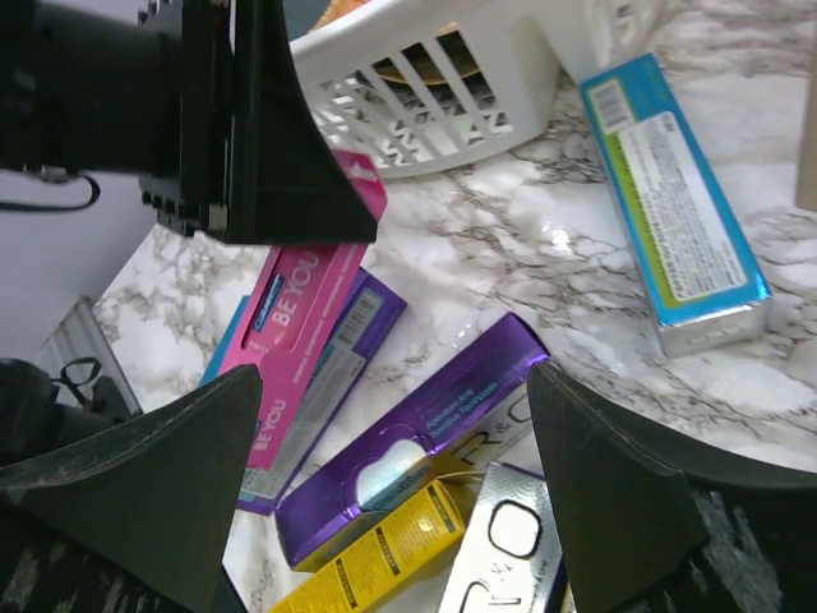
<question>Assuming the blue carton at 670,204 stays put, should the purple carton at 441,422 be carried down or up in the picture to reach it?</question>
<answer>up</answer>
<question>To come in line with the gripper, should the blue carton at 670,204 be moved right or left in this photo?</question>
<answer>left</answer>
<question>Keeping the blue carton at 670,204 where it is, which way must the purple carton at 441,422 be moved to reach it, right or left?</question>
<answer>right</answer>
